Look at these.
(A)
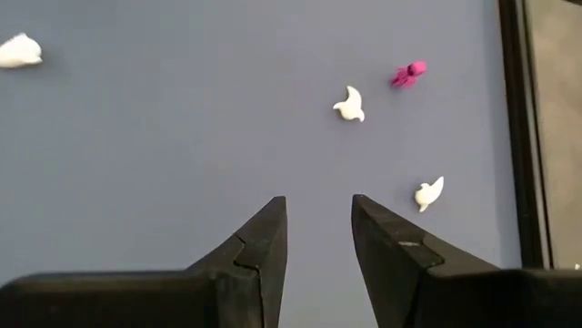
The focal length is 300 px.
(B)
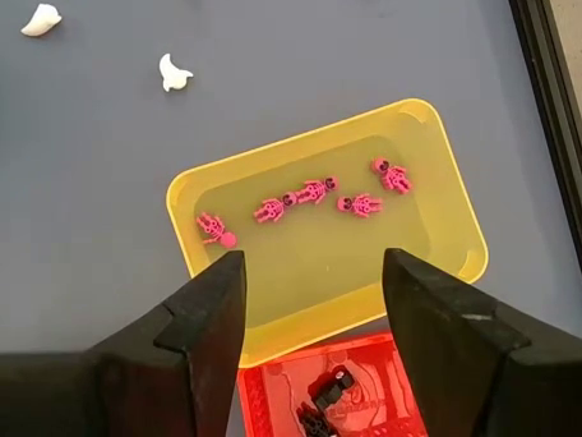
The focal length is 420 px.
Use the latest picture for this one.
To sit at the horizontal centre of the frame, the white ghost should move right.
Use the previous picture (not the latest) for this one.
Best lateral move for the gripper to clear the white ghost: right.
